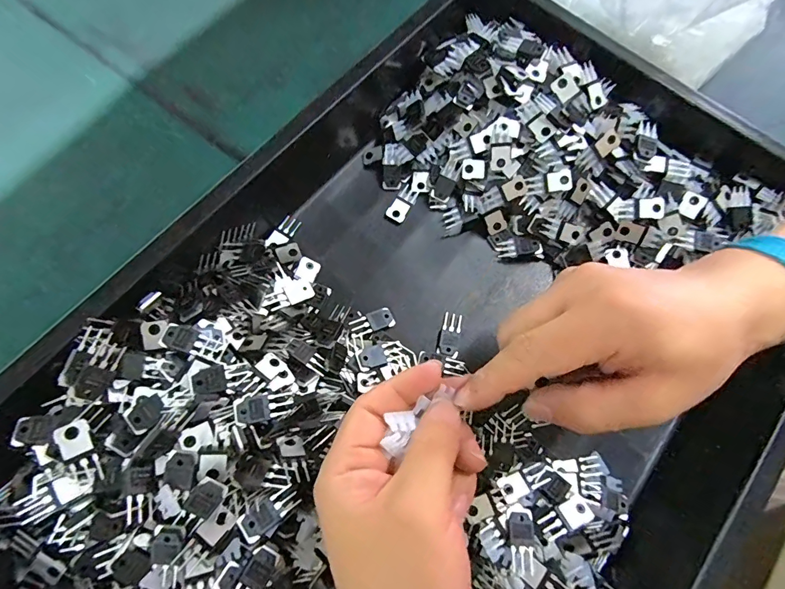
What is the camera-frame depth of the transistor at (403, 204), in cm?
34.3
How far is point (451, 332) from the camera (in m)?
0.311
